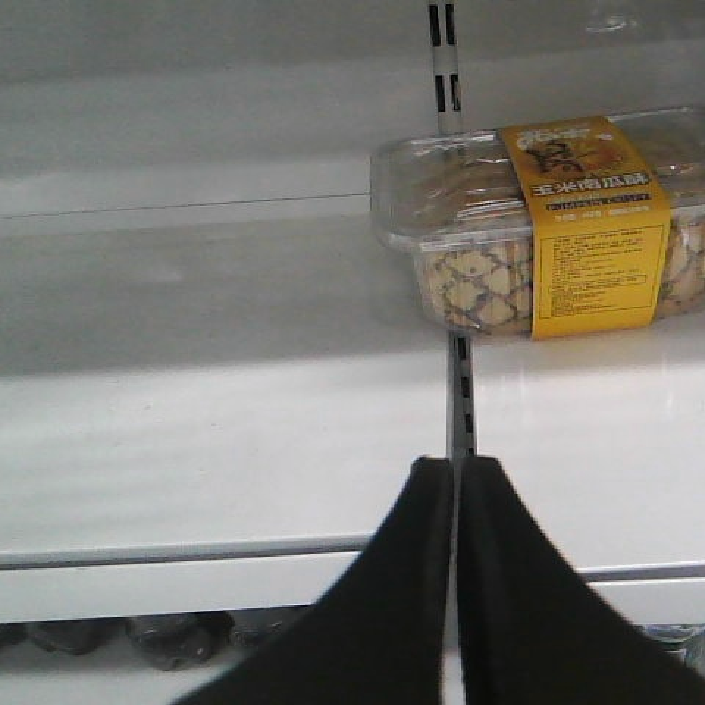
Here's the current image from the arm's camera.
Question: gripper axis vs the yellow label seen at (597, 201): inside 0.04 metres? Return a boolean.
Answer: False

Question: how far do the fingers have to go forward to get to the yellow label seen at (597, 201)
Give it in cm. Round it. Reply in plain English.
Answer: Along where the gripper points, the separation between its tips and the yellow label seen at (597, 201) is 28 centimetres.

